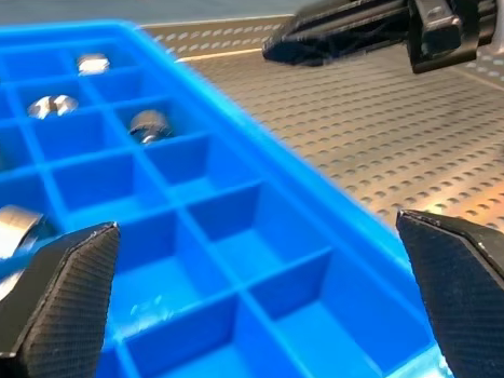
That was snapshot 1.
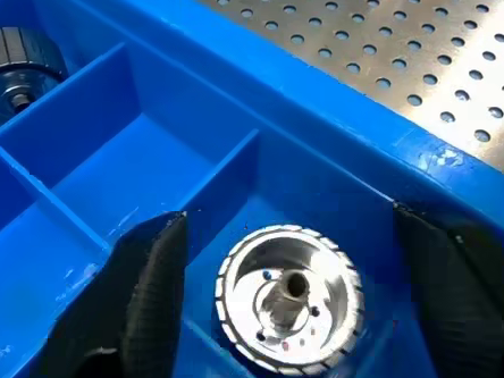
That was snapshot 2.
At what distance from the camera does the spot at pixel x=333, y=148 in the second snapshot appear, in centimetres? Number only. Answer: 11.4
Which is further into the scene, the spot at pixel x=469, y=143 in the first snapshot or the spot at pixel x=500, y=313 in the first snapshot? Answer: spot at pixel x=469, y=143 in the first snapshot
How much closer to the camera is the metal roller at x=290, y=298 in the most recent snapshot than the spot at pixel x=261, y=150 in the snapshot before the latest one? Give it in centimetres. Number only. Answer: 13.0
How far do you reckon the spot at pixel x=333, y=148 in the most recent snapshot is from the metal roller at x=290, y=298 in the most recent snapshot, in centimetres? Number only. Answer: 3.9
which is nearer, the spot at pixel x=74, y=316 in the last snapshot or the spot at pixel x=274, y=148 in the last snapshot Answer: spot at pixel x=74, y=316 in the last snapshot
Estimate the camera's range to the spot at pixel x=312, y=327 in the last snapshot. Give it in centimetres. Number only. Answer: 11.7
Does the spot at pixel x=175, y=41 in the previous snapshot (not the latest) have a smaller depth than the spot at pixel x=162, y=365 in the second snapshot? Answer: no
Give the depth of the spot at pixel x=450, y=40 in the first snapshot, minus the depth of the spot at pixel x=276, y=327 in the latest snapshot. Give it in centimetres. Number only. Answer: 6.1
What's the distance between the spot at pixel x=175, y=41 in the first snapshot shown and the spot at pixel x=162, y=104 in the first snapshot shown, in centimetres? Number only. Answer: 27.4
